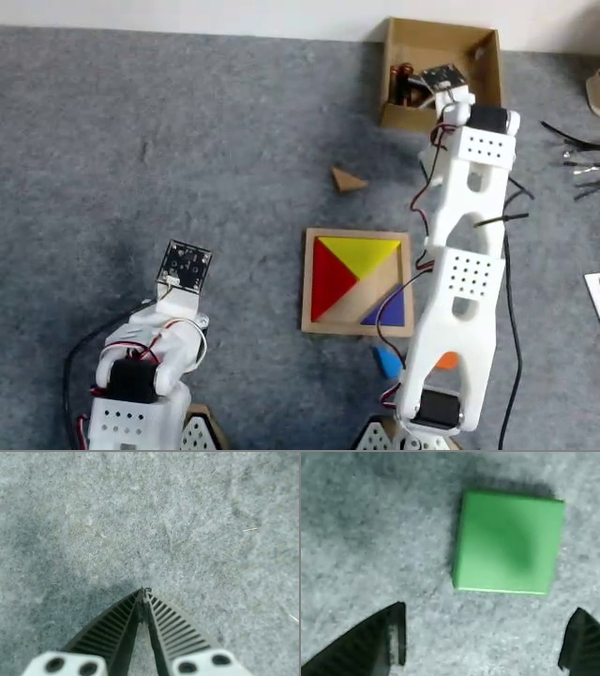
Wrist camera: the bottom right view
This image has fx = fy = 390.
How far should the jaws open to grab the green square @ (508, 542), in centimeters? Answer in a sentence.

I'd say 3.9 centimeters.

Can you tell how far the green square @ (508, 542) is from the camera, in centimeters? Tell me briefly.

14.3 centimeters from the camera.

